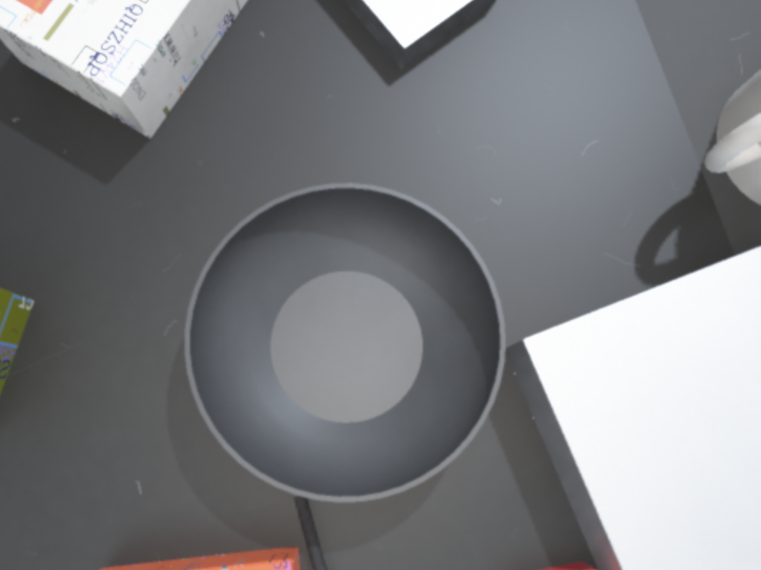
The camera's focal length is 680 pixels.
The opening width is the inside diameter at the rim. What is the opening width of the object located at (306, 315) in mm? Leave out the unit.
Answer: 138
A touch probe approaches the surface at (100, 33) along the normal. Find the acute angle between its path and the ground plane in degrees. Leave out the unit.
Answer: 90
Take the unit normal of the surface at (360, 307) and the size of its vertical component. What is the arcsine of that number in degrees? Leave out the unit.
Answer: 90
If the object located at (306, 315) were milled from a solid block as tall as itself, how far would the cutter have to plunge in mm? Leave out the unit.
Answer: 36
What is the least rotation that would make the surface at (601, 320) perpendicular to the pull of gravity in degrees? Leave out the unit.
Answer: 0
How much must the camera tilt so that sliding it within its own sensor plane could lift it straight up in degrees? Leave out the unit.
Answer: 78
